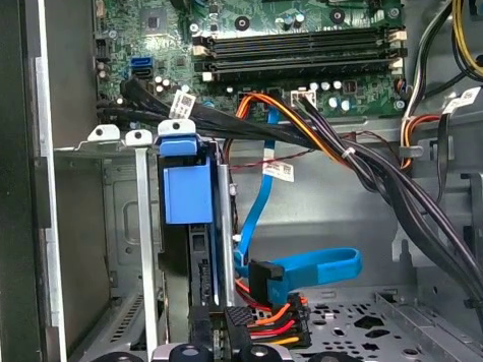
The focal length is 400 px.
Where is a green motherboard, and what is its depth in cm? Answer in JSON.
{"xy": [256, 9], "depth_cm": 32.3}
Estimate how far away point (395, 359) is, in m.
0.23
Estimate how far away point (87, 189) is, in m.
0.30
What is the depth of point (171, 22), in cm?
32.8
